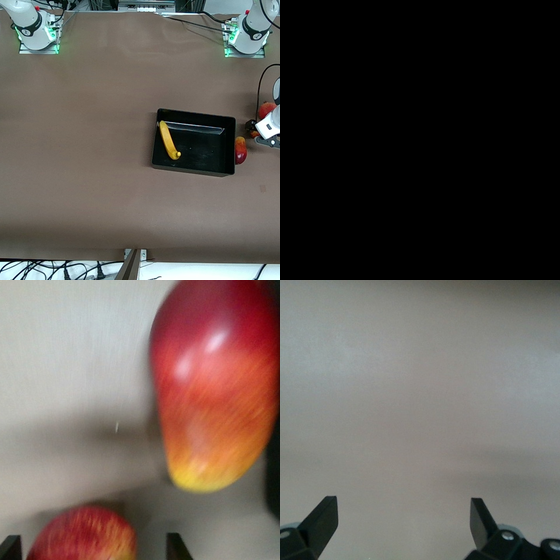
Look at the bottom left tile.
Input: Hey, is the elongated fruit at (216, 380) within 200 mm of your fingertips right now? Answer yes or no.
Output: Yes
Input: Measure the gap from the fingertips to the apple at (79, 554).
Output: Around 27 mm
